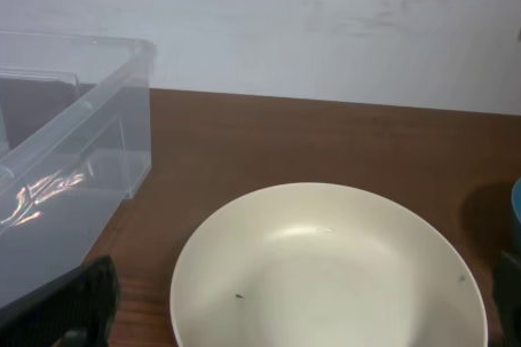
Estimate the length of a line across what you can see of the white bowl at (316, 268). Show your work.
True size: about 20.1 cm
Edge pixels: (176, 265), (465, 265)
Size in pixels = 465 - 176 = 289 px
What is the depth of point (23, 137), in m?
0.421
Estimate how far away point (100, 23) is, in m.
0.578
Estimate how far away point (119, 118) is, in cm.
31.9
